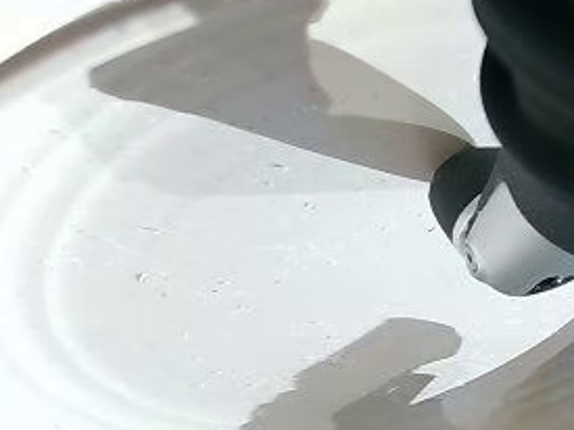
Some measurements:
Query: Could you check if the spot at pixel x=428, y=266 is closer to the camera than 40 centimetres? True or false?
Result: true
Query: Out of the spot at pixel x=391, y=266 and the spot at pixel x=303, y=178, which one is the farther away?
Result: the spot at pixel x=391, y=266
Query: closer one? the spot at pixel x=456, y=46 / the spot at pixel x=176, y=172
Result: the spot at pixel x=456, y=46
Query: Determine whether the spot at pixel x=218, y=222 or the spot at pixel x=251, y=153 is closer to the camera.
Result: the spot at pixel x=251, y=153
Query: Estimate the distance that separates the spot at pixel x=176, y=172 and the spot at pixel x=303, y=178.
Result: about 2.6 centimetres
Query: need distance the spot at pixel x=218, y=222 to the spot at pixel x=251, y=153
Result: about 2.6 centimetres
